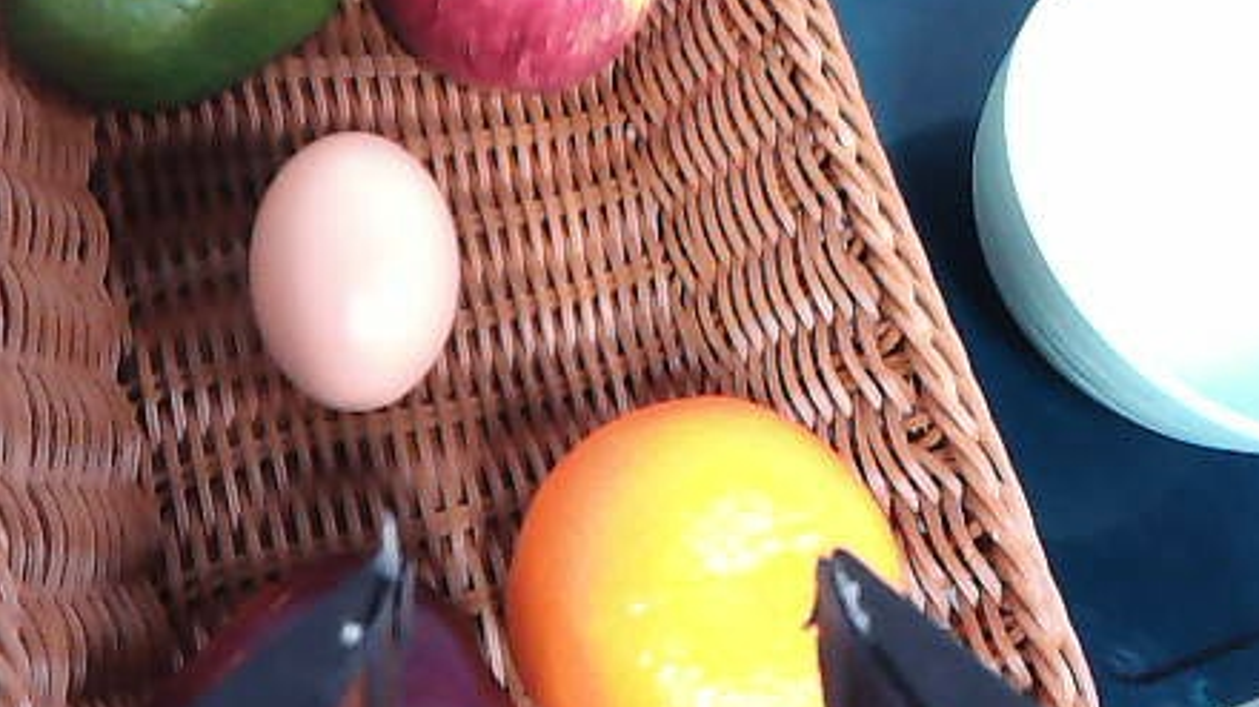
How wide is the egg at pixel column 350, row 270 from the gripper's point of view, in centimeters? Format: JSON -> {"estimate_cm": 4.2}
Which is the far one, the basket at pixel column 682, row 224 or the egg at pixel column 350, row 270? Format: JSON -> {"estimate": "basket"}
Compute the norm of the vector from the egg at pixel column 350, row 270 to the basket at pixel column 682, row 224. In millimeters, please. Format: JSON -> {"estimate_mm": 94}
